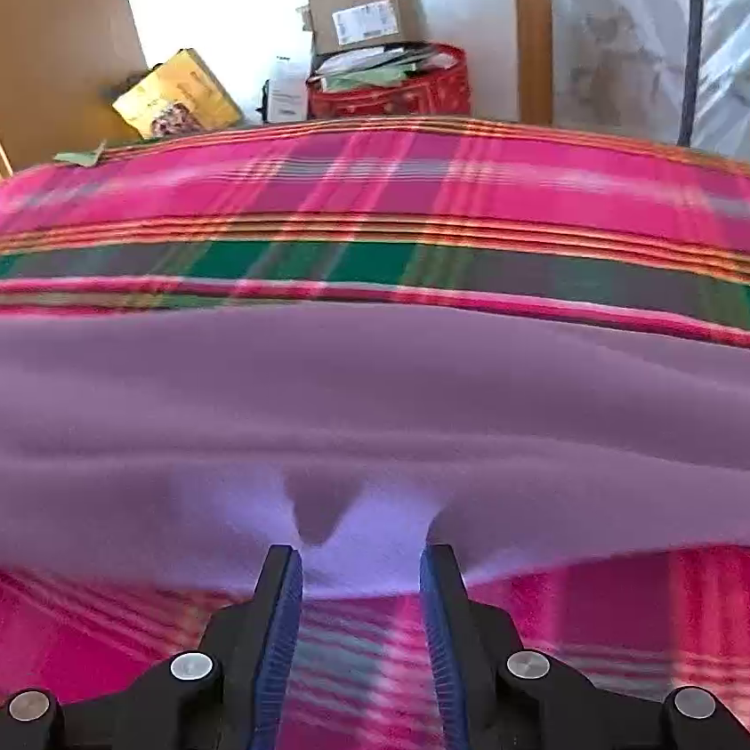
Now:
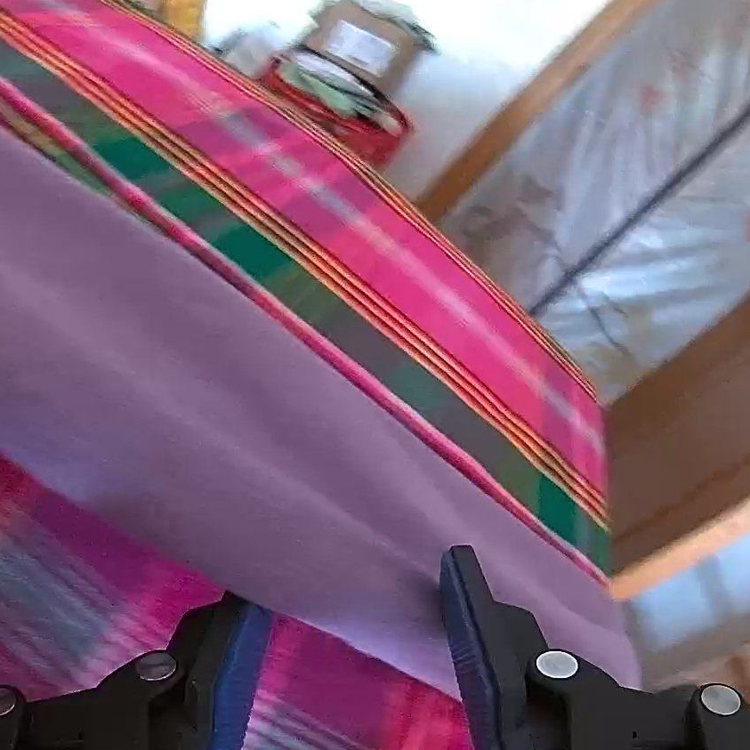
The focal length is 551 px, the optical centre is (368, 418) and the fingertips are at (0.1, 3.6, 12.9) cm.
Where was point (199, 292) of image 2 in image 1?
[342, 326]
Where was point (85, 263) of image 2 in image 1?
[231, 375]
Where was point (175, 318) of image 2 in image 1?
[333, 362]
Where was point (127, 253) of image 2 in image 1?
[264, 338]
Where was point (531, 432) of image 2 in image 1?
[718, 252]
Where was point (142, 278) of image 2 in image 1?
[288, 350]
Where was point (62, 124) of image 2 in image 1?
[155, 275]
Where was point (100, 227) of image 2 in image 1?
[229, 334]
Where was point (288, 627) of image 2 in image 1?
[548, 574]
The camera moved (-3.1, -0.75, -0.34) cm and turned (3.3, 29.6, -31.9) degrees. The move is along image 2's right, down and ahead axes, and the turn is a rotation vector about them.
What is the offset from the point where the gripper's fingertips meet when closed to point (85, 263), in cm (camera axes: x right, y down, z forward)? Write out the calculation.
In image 1: (231, 375)
Lens distortion: too large to triangulate
Depth by eye ~ 13.6 cm
Right of the camera ~ -7.9 cm
Down from the camera ~ -4.4 cm
From the fingertips = (right, down, depth) - fingertips = (-7.9, -4.4, 13.6) - (0.1, 3.6, 12.9) = (-8.0, -8.0, 0.7) cm
Would the fingertips close on that exact spot? no
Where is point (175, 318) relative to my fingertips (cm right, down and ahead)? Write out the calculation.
In image 1: (333, 362)
Lens distortion: too large to triangulate
Depth by eye ~ 14.4 cm
Right of the camera ~ -5.3 cm
Down from the camera ~ -2.7 cm
From the fingertips = (right, down, depth) - fingertips = (-5.3, -2.7, 14.4) - (0.1, 3.6, 12.9) = (-5.4, -6.3, 1.5) cm
Would the fingertips close on that exact spot? no
